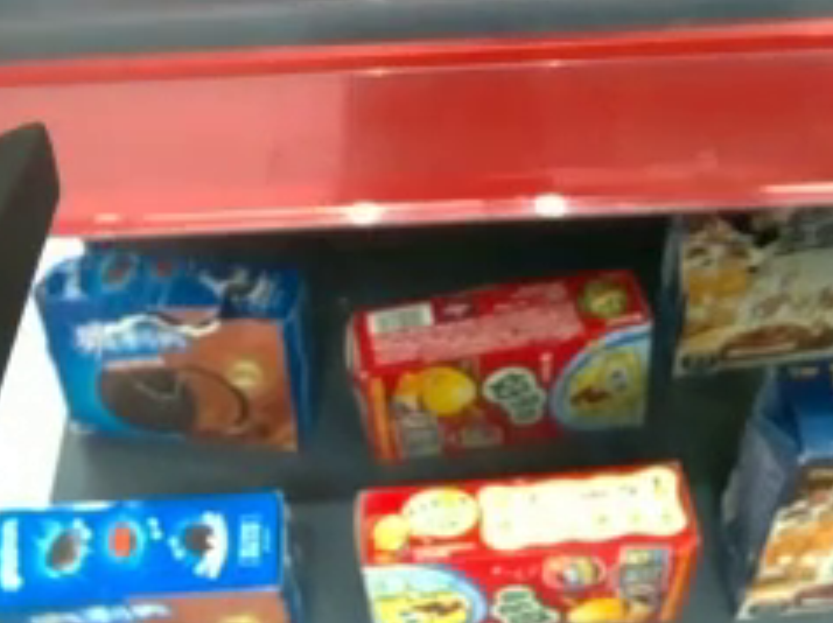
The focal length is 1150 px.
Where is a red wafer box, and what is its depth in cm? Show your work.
Location: (498, 365)
Opposite edges: (354, 386), (648, 344)
Apparent span = √((648 - 354)² + (386 - 344)²) = 297 px
True span ≈ 14.6 cm
Distance from the camera = focal length × true span / apparent span = 1150 × 14.6 / 297 = 56.5 cm
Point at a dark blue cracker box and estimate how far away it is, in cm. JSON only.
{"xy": [134, 589], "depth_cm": 47.8}
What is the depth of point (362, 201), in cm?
24.6
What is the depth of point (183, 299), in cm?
55.9
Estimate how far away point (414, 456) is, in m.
0.60
